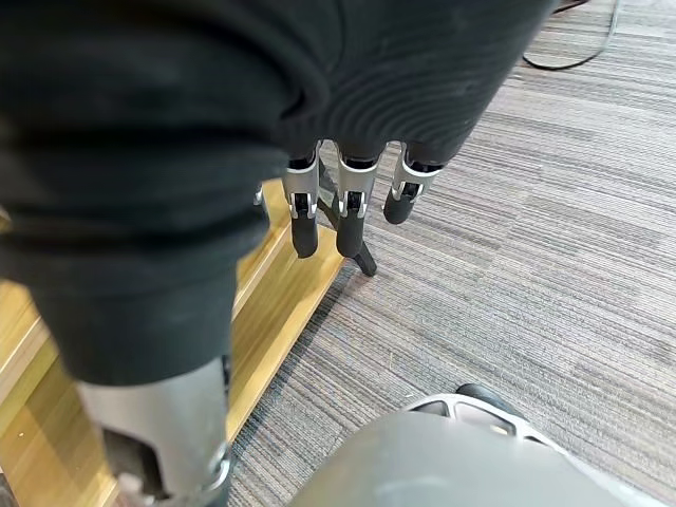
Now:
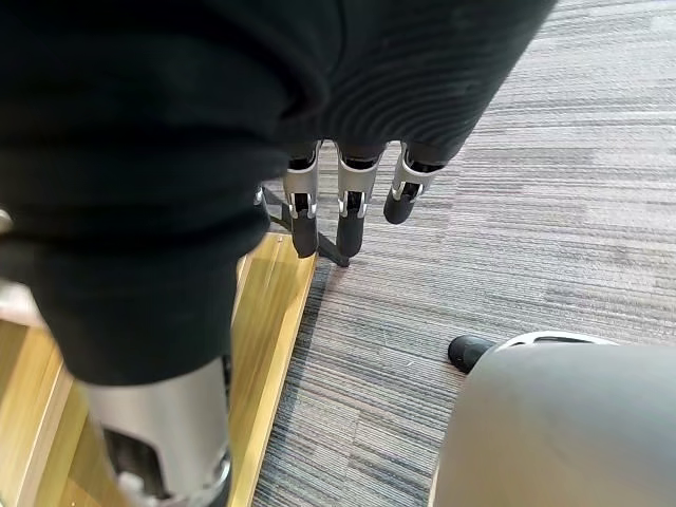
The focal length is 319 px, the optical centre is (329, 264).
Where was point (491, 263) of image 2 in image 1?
[524, 319]
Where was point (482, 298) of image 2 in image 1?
[504, 351]
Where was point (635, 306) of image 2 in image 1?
[662, 409]
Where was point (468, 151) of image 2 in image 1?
[530, 198]
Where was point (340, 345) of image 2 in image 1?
[341, 354]
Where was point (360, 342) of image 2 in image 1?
[363, 357]
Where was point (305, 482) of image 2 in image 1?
[264, 482]
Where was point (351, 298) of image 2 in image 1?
[366, 309]
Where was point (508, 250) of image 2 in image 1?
[546, 311]
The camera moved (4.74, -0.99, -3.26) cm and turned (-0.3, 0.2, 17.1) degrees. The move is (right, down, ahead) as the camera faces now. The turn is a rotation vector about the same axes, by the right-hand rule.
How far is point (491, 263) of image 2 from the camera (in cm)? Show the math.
In image 1: (524, 319)
Lens distortion: small
Without the rotation = (524, 319) rotated by (0.3, -0.2, -17.1) degrees = (530, 258)
Shift in x = 530 - 491 = 39 px
Pixels from centre = 530 - 329 = 201 px
Depth = (focal length · move right - pixels from centre · move ahead) / shift = (319 · 4.74 - 201 · (-3.26)) / 39 = (1512.06 - (-655.26)) / 39 = 2167.32 / 39 = 55.6 cm
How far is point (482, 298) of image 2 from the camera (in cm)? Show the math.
In image 1: (504, 351)
Lens distortion: small
Without the rotation = (504, 351) rotated by (0.3, -0.2, -17.1) degrees = (520, 294)
Shift in x = 520 - 482 = 38 px
Pixels from centre = 520 - 329 = 191 px
Depth = (focal length · move right - pixels from centre · move ahead) / shift = (319 · 4.74 - 191 · (-3.26)) / 38 = (1512.06 - (-622.66)) / 38 = 2134.72 / 38 = 56.2 cm
